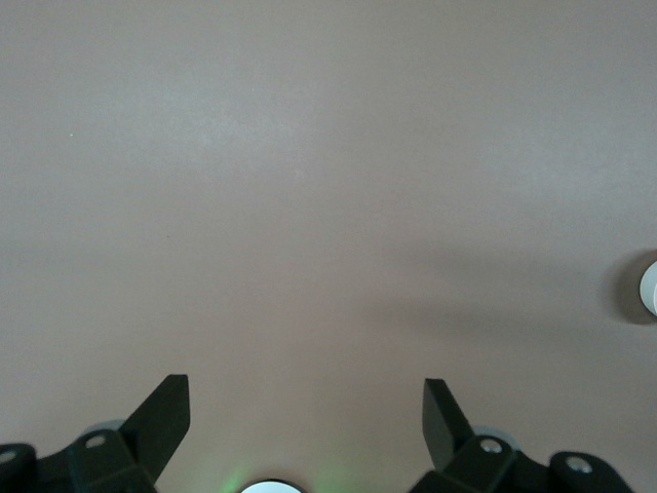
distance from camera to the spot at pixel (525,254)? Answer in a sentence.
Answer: It's about 60.3 cm away.
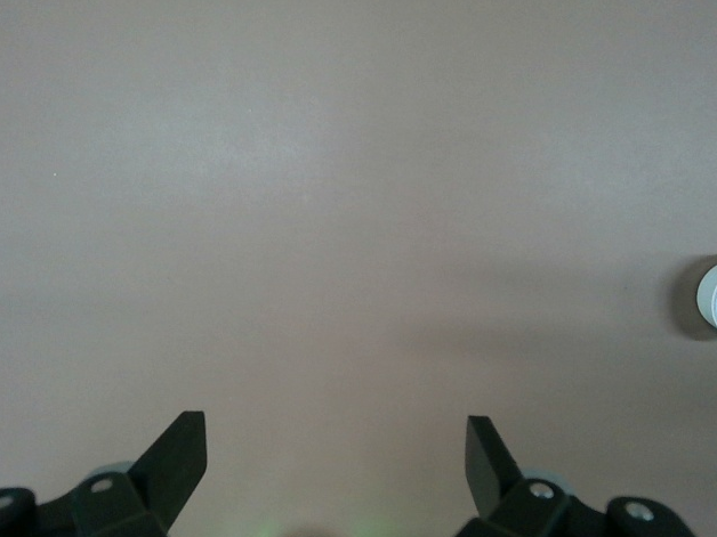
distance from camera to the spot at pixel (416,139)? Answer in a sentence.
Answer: It's about 58.3 cm away.
